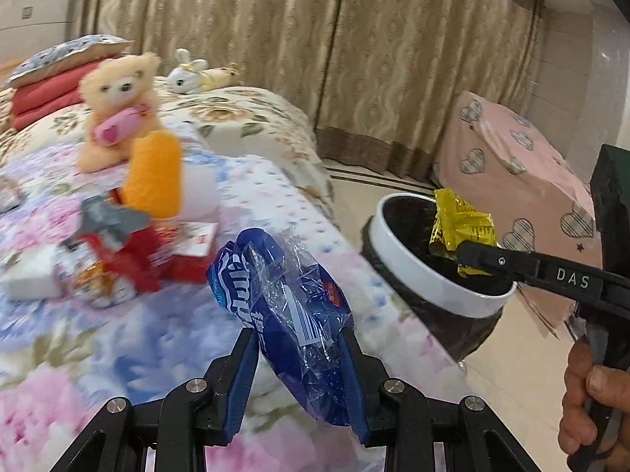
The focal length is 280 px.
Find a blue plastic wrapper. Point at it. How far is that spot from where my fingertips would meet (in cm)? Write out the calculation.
Where the fingertips would meet: at (293, 337), depth ≈ 13.1 cm
Blue plastic wrapper: at (268, 281), depth ≈ 11.8 cm
Forward = object depth - fingertip depth = 11.8 - 13.1 = -1.3 cm
Right of the fingertips ≈ -1.1 cm
Down from the fingertips ≈ -2.8 cm
Straight-line distance = sqrt(forward^2 + right^2 + down^2) = sqrt((-1.3)^2 + (-1.1)^2 + (-2.8)^2) = 3.3 cm
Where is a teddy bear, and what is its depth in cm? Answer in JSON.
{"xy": [119, 95], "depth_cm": 30.0}
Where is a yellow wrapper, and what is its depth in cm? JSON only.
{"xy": [457, 222], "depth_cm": 17.5}
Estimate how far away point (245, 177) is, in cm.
39.1
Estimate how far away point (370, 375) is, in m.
0.080
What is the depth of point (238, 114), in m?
0.665
